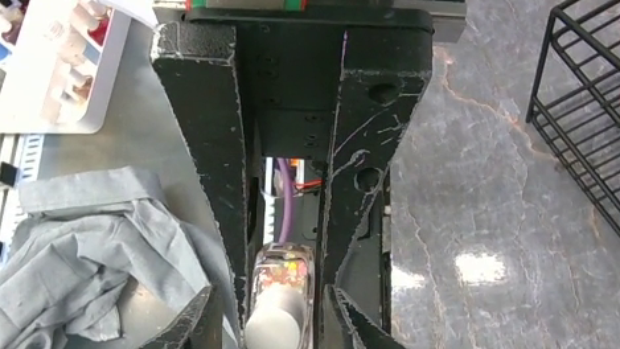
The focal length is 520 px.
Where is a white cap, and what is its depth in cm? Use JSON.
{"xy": [275, 323], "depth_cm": 15.3}
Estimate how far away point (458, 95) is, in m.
0.536
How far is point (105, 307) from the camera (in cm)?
59.0
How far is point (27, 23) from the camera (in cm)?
74.7
